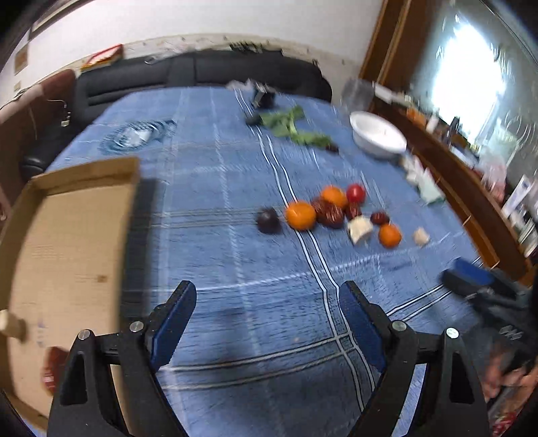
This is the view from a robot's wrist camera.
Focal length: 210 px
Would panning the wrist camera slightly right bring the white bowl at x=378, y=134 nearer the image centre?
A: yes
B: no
A
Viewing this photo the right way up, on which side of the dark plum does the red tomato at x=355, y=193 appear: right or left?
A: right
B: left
A
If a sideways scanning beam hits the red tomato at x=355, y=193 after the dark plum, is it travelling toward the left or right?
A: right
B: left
A
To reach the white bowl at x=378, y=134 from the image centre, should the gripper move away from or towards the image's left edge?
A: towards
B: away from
B
